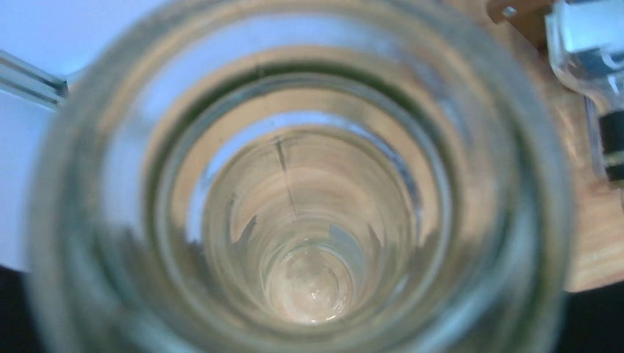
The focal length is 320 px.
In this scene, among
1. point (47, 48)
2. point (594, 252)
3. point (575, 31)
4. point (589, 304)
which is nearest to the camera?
point (589, 304)

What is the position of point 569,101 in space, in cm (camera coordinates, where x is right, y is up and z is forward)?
(29.0, 9.1, 36.1)

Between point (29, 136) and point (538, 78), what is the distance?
605 mm

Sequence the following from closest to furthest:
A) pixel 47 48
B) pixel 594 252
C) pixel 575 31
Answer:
pixel 575 31 → pixel 594 252 → pixel 47 48

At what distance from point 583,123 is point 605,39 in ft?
0.508

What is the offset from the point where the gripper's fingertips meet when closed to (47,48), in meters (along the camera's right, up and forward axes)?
(-0.322, 0.175, 0.225)

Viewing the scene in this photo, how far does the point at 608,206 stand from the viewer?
343mm

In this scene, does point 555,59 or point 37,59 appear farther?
point 37,59

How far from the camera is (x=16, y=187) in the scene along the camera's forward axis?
1.104ft

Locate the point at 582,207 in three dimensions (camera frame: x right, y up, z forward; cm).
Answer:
(29.1, -3.0, 34.5)

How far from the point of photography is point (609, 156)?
20.9 centimetres

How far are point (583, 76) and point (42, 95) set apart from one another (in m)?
0.583

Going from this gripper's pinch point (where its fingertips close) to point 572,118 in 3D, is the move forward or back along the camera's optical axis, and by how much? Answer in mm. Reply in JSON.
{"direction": "forward", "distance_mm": 209}

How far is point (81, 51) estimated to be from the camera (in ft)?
1.294

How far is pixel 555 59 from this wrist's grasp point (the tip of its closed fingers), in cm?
24.1

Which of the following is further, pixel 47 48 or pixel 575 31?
pixel 47 48

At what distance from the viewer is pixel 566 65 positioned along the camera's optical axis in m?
0.242

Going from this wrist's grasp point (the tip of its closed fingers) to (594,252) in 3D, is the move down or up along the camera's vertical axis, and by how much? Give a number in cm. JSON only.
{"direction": "down", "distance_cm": 6.0}

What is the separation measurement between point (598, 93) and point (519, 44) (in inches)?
7.33

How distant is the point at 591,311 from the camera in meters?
0.039

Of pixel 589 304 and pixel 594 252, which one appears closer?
pixel 589 304

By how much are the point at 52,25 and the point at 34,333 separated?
0.441 meters

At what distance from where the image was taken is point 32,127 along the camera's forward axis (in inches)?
15.04

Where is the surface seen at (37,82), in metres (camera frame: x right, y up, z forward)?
(-0.357, 0.124, 0.401)

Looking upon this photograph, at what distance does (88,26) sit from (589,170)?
1.942ft

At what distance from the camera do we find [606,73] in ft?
0.740

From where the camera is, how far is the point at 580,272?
337 mm
